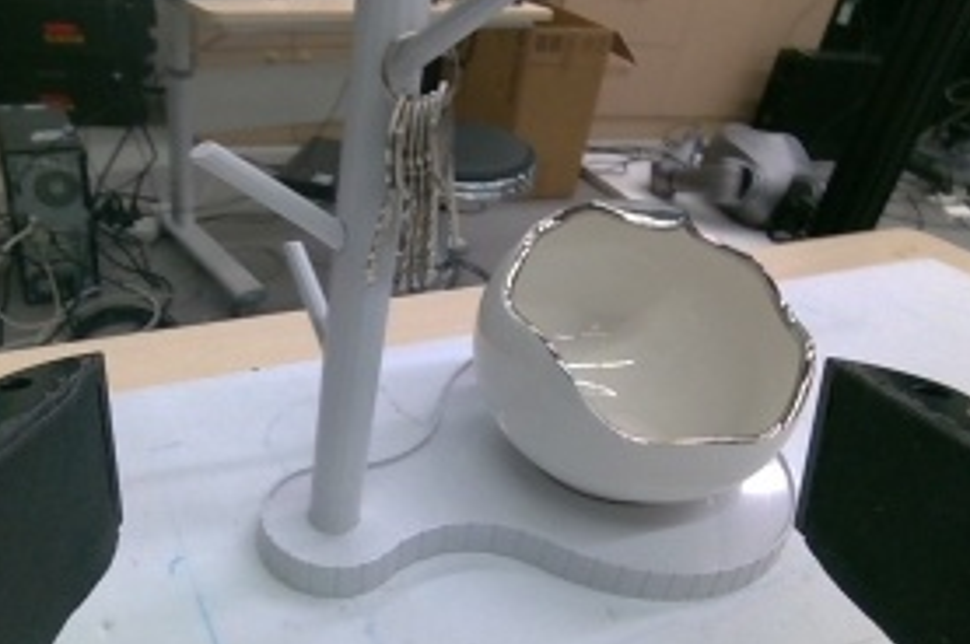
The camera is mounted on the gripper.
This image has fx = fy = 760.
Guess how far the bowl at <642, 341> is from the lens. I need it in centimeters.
36.8 centimeters
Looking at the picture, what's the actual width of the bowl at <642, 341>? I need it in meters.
0.125 meters
